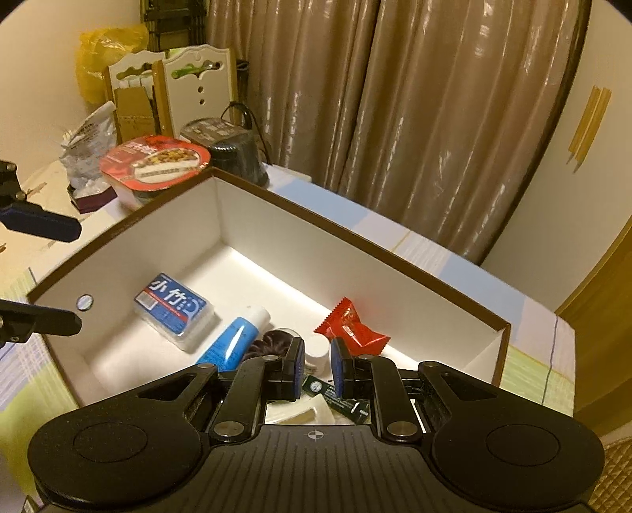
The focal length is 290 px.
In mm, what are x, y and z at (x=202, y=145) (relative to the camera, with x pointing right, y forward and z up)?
(-170, 396, 193)

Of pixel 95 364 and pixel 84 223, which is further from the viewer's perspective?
pixel 84 223

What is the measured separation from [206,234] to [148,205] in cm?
10.1

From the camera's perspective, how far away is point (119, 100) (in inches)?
32.13

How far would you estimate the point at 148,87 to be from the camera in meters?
0.77

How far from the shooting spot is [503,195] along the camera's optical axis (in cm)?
100.9

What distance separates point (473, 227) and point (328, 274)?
45.95 inches

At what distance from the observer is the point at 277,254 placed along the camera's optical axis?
1.064 feet

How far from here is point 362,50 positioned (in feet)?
3.15

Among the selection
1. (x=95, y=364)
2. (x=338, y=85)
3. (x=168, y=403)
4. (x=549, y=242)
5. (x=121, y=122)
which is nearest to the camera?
(x=168, y=403)

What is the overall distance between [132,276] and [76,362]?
11.1 centimetres

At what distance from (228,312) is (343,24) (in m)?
1.30

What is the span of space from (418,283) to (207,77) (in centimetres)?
110.4

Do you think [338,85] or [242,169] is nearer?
[242,169]

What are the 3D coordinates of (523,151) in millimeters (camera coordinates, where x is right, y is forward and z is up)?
(797, 851, 465)

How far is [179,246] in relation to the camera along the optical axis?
317 mm

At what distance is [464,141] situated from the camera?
3.312 ft

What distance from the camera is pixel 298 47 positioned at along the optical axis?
1.08 meters

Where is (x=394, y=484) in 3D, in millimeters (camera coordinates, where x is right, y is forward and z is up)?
(13, 39, -35)

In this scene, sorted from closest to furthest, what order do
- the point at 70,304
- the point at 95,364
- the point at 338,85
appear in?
the point at 70,304 < the point at 95,364 < the point at 338,85

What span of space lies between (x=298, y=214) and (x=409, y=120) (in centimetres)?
110.5

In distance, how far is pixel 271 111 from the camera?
54.87 inches

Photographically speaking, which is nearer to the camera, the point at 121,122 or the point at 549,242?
the point at 549,242
